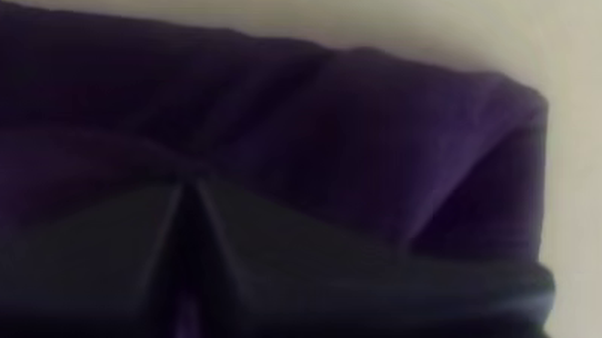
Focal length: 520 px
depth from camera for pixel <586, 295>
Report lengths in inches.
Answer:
6.5 inches.
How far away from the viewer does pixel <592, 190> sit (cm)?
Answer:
17.1 centimetres.
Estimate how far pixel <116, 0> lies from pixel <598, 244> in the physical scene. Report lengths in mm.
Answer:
283 millimetres.
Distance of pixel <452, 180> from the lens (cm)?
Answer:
15.9 centimetres.
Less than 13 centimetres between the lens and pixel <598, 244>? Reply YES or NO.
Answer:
NO.
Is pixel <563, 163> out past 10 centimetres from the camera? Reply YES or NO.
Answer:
YES.
